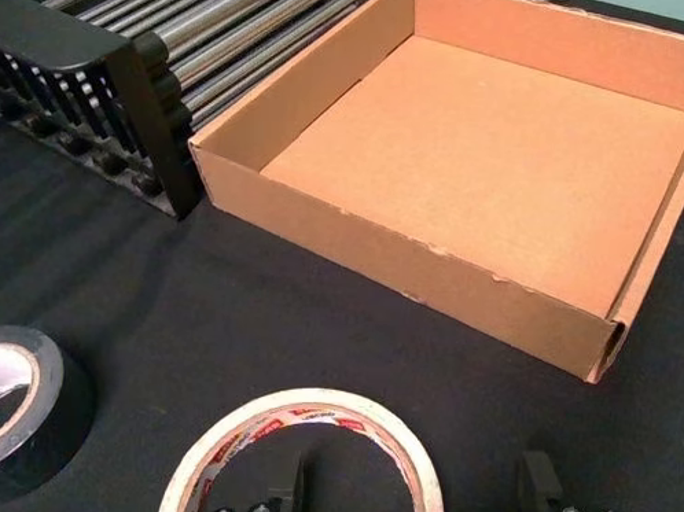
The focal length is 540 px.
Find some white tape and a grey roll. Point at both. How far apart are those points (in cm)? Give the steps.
White tape: pixel (361, 419), depth ≈ 19.6 cm
Grey roll: pixel (46, 411), depth ≈ 18.2 cm
Offset across the image ≈ 10.7 cm
Depth offset = 19.6 - 18.2 = 1.4 cm
Distance = √(offset across the image² + depth offset²) = √(10.7² + 1.4²) = 10.8 cm
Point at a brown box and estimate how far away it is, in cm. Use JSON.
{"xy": [403, 262], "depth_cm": 21.6}
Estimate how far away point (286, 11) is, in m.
0.27
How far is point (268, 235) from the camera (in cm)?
25.9
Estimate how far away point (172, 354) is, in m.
0.22
